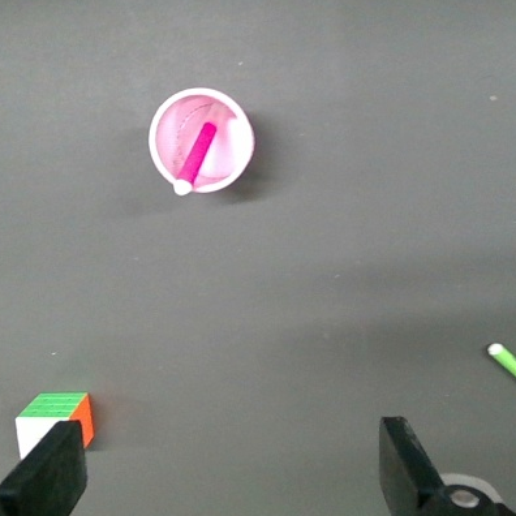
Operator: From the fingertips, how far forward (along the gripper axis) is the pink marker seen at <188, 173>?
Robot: 29.7 cm
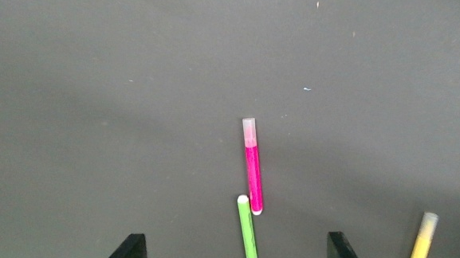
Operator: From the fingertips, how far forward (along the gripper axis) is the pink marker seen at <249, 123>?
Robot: 22.9 cm
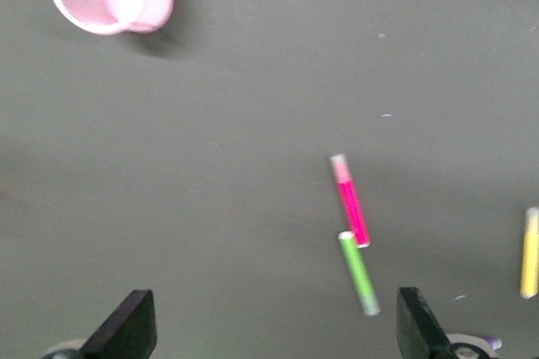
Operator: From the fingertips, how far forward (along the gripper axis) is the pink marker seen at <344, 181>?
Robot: 37.1 cm
